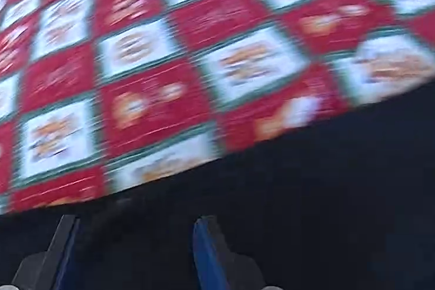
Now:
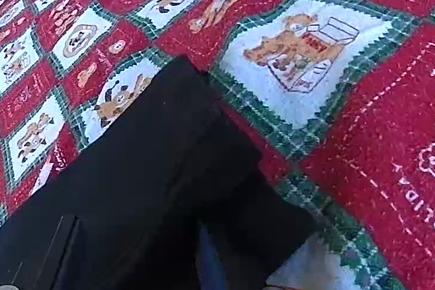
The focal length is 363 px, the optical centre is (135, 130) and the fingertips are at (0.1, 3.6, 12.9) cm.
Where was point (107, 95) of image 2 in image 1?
[363, 53]
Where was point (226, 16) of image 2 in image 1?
out of view
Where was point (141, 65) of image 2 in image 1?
[399, 39]
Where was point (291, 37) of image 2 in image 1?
out of view
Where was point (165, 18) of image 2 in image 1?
[409, 6]
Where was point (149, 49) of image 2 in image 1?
[404, 28]
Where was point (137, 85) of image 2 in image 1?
[407, 58]
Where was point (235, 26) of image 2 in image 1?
out of view
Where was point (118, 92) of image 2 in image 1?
[375, 56]
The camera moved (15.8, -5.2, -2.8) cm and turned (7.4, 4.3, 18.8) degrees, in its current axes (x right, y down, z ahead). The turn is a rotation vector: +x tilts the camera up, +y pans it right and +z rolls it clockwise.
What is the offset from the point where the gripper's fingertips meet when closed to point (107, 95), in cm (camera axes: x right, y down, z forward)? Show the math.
Match in image 1: (363, 53)
Lens distortion: too large to triangulate
Depth: about 27.6 cm
Right of the camera = (x - centre x) * depth / focal length = (107 - 135) * 27.6 / 363 = -2.1 cm
Down from the camera = (y - centre y) * depth / focal length = (95 - 130) * 27.6 / 363 = -2.7 cm
Offset = (right, down, depth) - fingertips = (-2.1, -2.7, 27.6) - (0.1, 3.6, 12.9) = (-2.2, -6.3, 14.7) cm
Would the fingertips close on that exact spot? no
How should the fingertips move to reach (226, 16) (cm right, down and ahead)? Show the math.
Match in image 1: out of view, so can't triangulate
Depth: about 21.8 cm
Right of the camera: about 5.7 cm
Down from the camera: about -7.3 cm
Offset = (right, down, depth) - fingertips = (5.7, -7.3, 21.8) - (0.1, 3.6, 12.9) = (5.6, -10.9, 8.9) cm
Would the fingertips close on that exact spot? no
